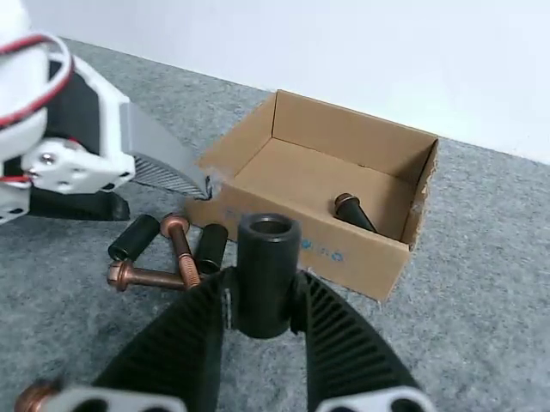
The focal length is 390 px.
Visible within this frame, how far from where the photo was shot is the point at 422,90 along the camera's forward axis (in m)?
0.420

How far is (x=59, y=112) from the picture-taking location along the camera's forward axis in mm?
133

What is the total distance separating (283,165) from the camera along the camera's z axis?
35.4 centimetres

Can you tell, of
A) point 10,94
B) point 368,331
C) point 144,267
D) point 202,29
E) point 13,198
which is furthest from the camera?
point 202,29

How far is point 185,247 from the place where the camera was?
0.252 meters

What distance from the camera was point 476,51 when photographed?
15.00 inches

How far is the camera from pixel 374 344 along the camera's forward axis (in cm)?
9.3

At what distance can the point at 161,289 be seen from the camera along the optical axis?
9.48 inches

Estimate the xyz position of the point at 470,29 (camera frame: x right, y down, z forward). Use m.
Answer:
(0.177, -0.169, 0.372)

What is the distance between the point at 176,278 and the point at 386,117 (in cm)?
31.8

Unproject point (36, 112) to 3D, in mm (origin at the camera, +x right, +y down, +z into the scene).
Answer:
(-77, -29, 121)

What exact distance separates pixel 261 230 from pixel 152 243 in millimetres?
166

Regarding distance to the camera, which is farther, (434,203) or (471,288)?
(434,203)

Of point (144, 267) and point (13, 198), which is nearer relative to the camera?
point (13, 198)

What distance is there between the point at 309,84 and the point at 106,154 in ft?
1.146

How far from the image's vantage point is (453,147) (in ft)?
1.374

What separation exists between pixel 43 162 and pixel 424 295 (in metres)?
0.230

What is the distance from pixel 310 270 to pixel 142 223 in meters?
0.118

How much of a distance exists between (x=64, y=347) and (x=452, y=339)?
0.221m

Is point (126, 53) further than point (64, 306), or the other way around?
point (126, 53)

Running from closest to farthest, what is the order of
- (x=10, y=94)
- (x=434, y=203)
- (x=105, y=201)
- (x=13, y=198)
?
(x=10, y=94)
(x=13, y=198)
(x=105, y=201)
(x=434, y=203)

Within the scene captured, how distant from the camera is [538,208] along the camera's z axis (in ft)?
1.148

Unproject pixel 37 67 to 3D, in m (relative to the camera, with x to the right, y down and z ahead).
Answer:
(-0.080, -0.045, 0.125)
